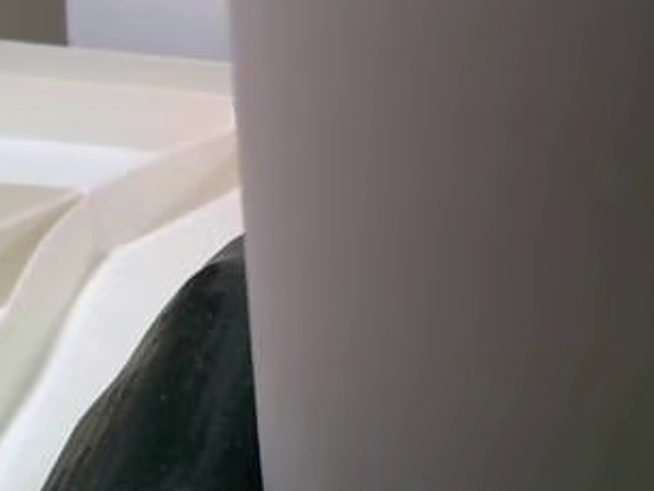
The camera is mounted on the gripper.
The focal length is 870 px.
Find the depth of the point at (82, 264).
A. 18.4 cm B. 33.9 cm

B

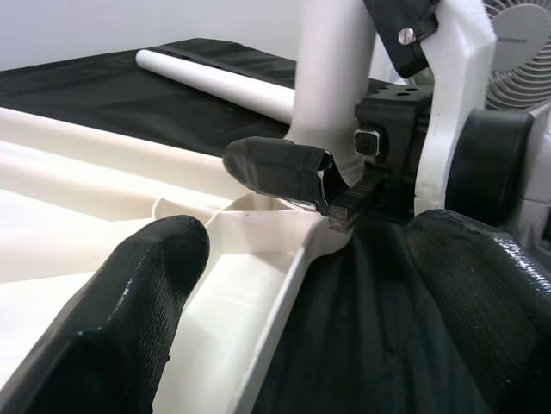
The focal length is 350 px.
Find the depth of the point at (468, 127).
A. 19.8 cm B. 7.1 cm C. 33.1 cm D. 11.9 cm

D

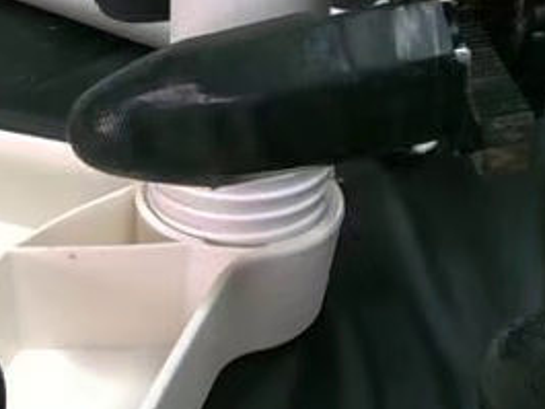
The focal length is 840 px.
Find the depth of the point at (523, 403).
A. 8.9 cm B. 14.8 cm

A

